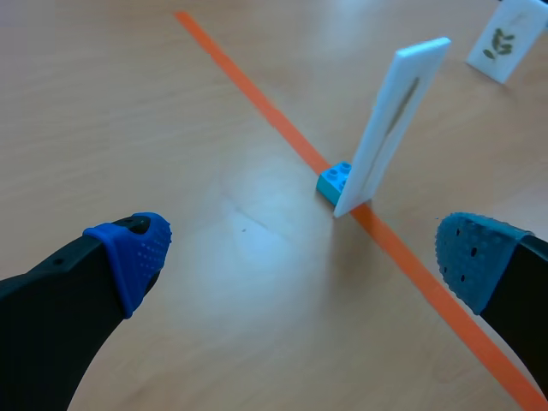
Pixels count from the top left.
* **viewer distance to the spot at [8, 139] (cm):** 29.5
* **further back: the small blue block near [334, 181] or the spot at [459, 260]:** small blue block near [334, 181]
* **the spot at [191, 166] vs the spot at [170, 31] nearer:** spot at [191, 166]
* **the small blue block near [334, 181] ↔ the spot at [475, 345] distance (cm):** 16.3
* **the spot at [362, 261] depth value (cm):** 26.9
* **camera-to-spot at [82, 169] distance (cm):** 28.7
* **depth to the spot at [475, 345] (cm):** 24.1
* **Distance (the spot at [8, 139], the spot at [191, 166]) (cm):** 16.3
